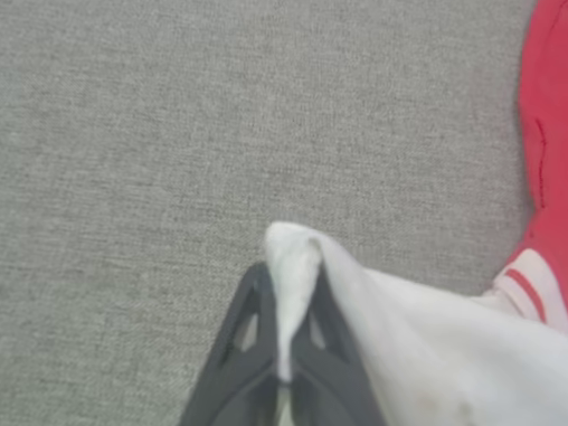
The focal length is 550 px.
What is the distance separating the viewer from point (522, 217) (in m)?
0.18

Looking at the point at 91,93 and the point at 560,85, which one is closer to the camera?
the point at 91,93

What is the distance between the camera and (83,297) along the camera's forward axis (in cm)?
14.7

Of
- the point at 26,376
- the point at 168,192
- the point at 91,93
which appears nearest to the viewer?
the point at 26,376

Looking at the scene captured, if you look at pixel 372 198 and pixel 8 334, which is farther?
pixel 372 198

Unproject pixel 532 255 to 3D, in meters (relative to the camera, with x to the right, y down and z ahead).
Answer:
(0.076, 0.013, 0.163)

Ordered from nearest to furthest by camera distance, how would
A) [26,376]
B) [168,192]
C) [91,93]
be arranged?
[26,376] < [168,192] < [91,93]

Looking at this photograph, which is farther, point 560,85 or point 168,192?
point 560,85

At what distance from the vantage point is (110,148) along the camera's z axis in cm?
18.1

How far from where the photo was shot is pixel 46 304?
0.14 meters

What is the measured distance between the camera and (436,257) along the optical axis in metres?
0.17

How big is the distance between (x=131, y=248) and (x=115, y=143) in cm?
4.3

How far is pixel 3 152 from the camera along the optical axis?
17.6 cm

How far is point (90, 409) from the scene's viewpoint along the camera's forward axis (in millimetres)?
130

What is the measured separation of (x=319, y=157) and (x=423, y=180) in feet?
0.12

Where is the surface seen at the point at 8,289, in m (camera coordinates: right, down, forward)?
(-0.073, 0.020, 0.147)

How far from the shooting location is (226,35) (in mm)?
228

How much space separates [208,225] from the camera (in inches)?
6.51

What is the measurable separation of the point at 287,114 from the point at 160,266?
77 millimetres

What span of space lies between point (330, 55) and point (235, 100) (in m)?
0.05

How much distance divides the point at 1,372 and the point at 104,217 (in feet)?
0.17

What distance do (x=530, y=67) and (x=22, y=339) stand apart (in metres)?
0.22

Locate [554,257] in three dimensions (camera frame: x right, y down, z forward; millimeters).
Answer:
(83, 14, 162)
